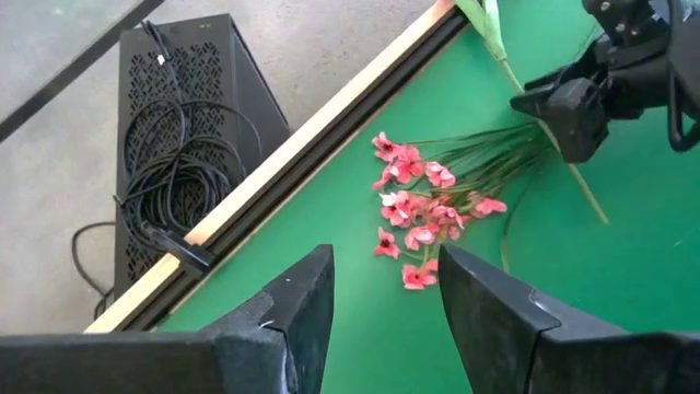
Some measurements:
Question: Relative to the camera, is the spot at (680, 114) nearer than the spot at (366, 180)? Yes or no?
Answer: Yes.

Question: In this picture, how far from the camera is the spot at (149, 35)? Use centimeters. Number only.
Answer: 75.2

Question: Please estimate how far the spot at (138, 16) lies from the spot at (680, 114). Use centimeters. Number only.
Answer: 187.5

Question: The spot at (138, 16): less than 100 centimetres from camera? Yes or no?
Answer: No.

